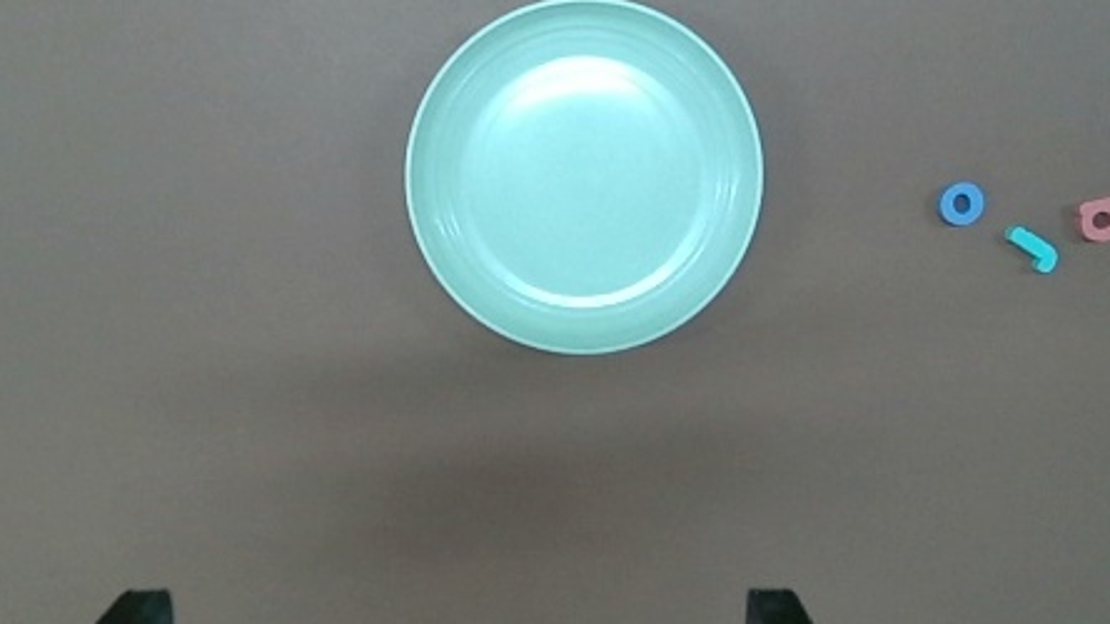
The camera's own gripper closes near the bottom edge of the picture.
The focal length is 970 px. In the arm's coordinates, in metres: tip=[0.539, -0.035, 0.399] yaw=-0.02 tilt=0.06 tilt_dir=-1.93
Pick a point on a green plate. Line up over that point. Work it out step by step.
Green plate: pixel (584, 175)
Going straight down, the gripper lands at: (521, 250)
Gap right in the picture ≈ 0.036 m
Gap up in the picture ≈ 0.042 m
Picture right, in the arm's axes = (cos(yaw), sin(yaw)) = (cos(-0.02), sin(-0.02)) = (1.000, -0.020)
Picture up, in the arm's axes = (-sin(yaw), cos(yaw)) = (0.020, 1.000)
Move = gap right × picture right + gap up × picture up = 0.036 × (1.000, -0.020) + 0.042 × (0.020, 1.000) = (0.037, 0.041) m
Target = tip + move = (0.539, -0.035) + (0.037, 0.041) = (0.576, 0.006) m
Distance to move = √(0.037² + 0.041²) = 0.055 m
Lined up before the move (within 0.02 m)? 0.055 ≥ 0.02, so no
